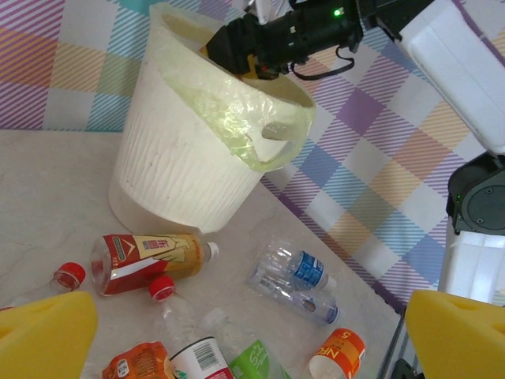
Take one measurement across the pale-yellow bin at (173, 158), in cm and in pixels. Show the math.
Actual size ≈ 25.2 cm
Edge pixels: (128, 113), (299, 151)
Size in pixels = √((299 - 128)² + (151 - 113)²) = 175 px
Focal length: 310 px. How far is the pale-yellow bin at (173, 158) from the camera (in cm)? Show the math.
Depth = focal length · actual size / size in pixels = 310 · 25.2 / 175 = 44.6 cm
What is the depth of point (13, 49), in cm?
48.7
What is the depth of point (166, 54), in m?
0.35
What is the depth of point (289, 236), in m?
0.73
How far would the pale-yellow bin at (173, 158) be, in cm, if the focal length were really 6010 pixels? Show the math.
Depth = focal length · actual size / size in pixels = 6010 · 25.2 / 175 = 865.4 cm
